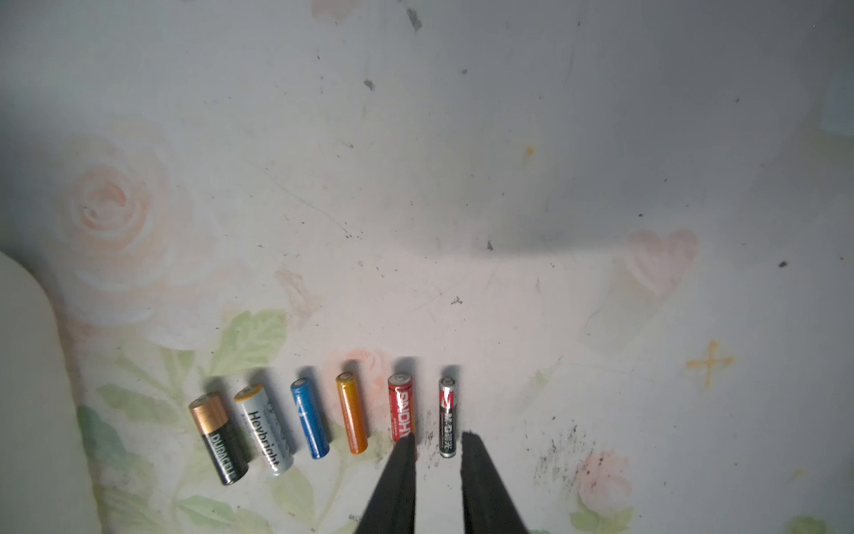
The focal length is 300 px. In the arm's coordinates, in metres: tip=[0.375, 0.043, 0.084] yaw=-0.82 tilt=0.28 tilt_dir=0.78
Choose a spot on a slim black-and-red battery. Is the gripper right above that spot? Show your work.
Slim black-and-red battery: pixel (446, 384)
Going straight down, the gripper lands at: (431, 345)
Error right in the image ≈ 0.008 m
Error up in the image ≈ -0.019 m
Image right, in the arm's axes = (cos(yaw), sin(yaw)) = (cos(-0.82), sin(-0.82)) = (0.682, -0.731)
Image up, in the arm's axes = (-sin(yaw), cos(yaw)) = (0.731, 0.682)
Move = error right × image right + error up × image up = 0.008 × (0.682, -0.731) + (-0.019) × (0.731, 0.682) = (-0.008, -0.019) m
New position = tip + move = (0.375, 0.043) + (-0.008, -0.019) = (0.367, 0.024) m
Distance to move = √((-0.008)² + (-0.019)²) = 0.021 m
Lined up (within 0.02 m)? 0.021 ≥ 0.02, so no
